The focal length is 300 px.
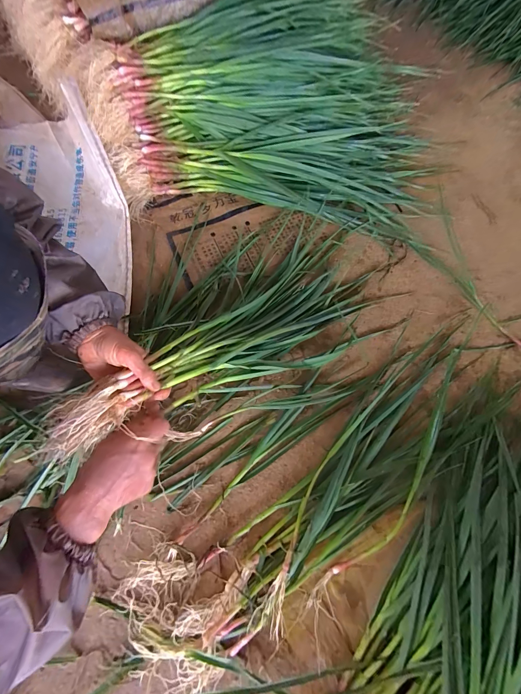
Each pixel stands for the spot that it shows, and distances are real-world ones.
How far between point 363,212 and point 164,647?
32.06 inches

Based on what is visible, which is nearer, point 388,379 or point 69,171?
point 388,379

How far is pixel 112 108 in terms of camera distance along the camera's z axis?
1.819ft

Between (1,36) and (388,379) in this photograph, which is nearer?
(388,379)

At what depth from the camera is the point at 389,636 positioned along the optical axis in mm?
422

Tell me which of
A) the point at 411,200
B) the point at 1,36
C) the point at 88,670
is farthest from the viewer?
the point at 1,36

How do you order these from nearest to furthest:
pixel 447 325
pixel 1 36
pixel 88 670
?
1. pixel 88 670
2. pixel 447 325
3. pixel 1 36

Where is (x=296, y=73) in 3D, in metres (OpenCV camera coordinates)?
(0.071, -0.569, 0.613)

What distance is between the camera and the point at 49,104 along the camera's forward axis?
0.695m

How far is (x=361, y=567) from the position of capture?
46.7cm

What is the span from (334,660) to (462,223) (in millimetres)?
822

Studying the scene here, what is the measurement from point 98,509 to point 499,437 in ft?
1.989

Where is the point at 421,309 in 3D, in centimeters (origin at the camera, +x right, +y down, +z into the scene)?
(31.1, -7.6, 60.7)

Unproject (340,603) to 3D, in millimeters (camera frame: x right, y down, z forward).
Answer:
(111, 368, 441)

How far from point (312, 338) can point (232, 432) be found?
226 mm

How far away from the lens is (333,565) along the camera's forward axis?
457mm

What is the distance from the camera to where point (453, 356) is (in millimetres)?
579

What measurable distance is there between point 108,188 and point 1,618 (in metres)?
0.688

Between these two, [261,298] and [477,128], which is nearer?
[261,298]

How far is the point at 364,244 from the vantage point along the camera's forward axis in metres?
0.637

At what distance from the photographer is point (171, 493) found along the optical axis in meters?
0.463

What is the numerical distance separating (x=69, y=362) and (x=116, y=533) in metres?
0.276

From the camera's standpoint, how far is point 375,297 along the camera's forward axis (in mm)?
608
